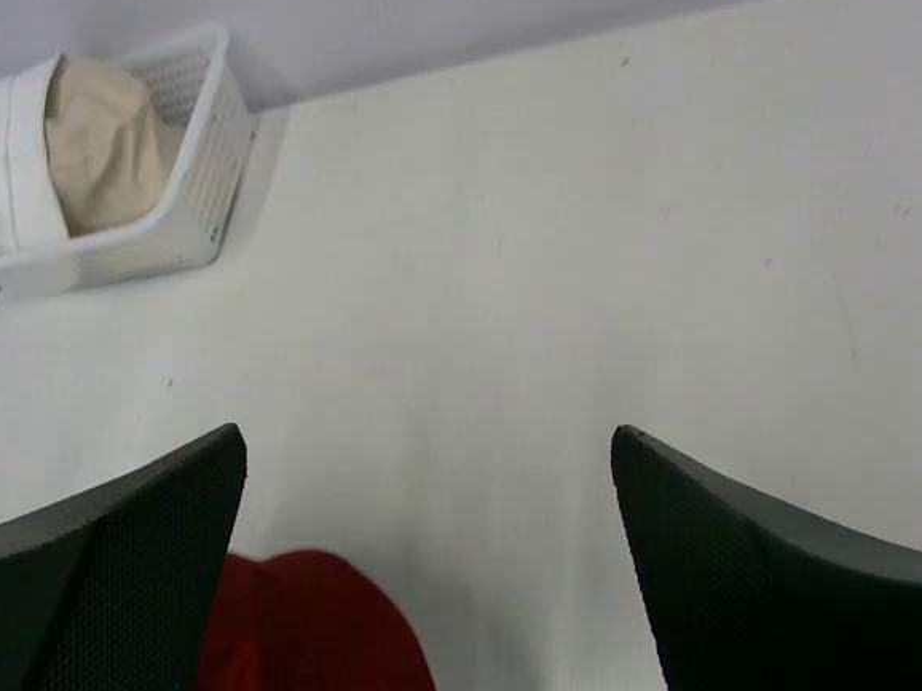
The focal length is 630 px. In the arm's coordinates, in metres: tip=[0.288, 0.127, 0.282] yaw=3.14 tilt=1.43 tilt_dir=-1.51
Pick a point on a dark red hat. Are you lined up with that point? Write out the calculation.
Dark red hat: pixel (311, 659)
Where the gripper would land if it went straight down: (611, 605)
Offset right in the picture ≈ -0.102 m
Offset up in the picture ≈ -0.036 m
Picture right, in the arm's axes = (cos(yaw), sin(yaw)) = (cos(3.14), sin(3.14)) = (-1.000, 0.002)
Picture up, in the arm's axes = (-sin(yaw), cos(yaw)) = (-0.002, -1.000)
Move = offset right * picture right + offset up * picture up = -0.102 * (-1.000, 0.002) + (-0.036) * (-0.002, -1.000) = (0.102, 0.036) m
New position = tip + move = (0.288, 0.127) + (0.102, 0.036) = (0.390, 0.163) m
Distance to move = sqrt(0.102^2 + 0.036^2) = 0.108 m
Lined up (within 0.02 m)? 0.108 >= 0.02, so no
